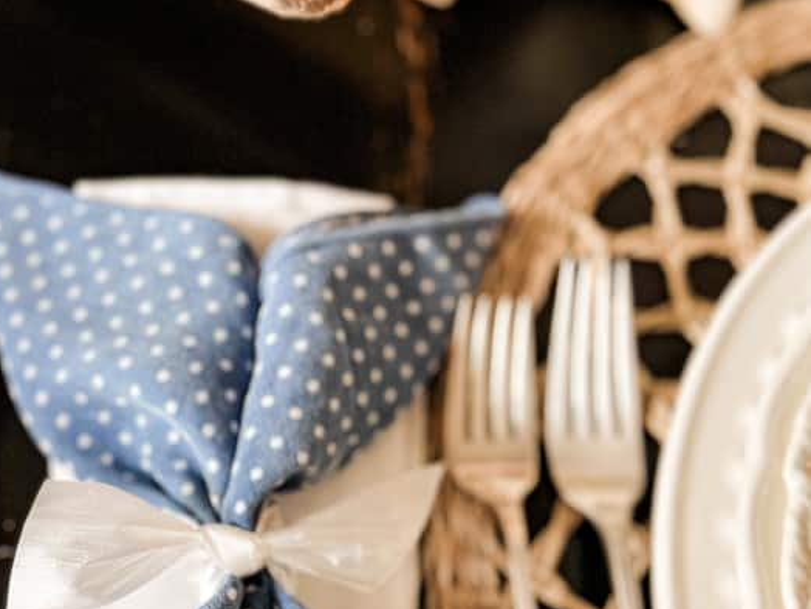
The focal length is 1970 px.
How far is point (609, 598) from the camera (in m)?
0.549
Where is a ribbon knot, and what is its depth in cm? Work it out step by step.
Location: (164, 543)
Endpoints: (13, 561), (424, 524)
Size in the image = √((424 - 13)² + (561 - 524)²) = 413 px
Physical size ≈ 10.4 cm
Distance from the camera = focal length × physical size / size in the image = 1970 × 10.4 / 413 = 49.6 cm
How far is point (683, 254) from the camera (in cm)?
58.1
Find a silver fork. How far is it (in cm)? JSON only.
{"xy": [607, 501], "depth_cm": 55.0}
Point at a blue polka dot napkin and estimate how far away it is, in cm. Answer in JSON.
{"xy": [211, 450], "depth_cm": 50.7}
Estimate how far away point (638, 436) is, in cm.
55.3
